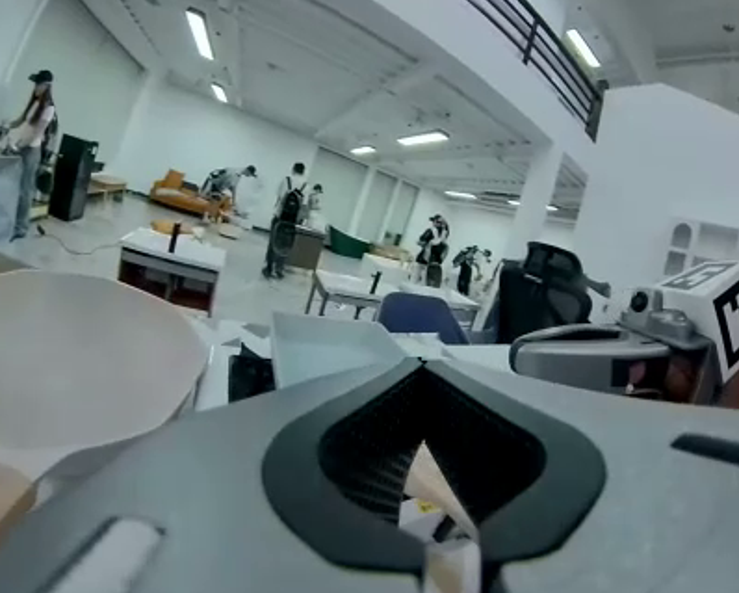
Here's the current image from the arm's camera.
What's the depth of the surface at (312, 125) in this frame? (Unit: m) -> The camera is 4.723 m from the surface at (312, 125).
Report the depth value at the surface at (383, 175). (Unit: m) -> 4.969 m.
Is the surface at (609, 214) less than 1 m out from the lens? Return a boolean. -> False
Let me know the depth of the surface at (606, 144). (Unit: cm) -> Depth: 221.9 cm.
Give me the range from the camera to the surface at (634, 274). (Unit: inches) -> Roughly 81.3 in.
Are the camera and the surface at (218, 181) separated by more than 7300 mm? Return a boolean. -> False
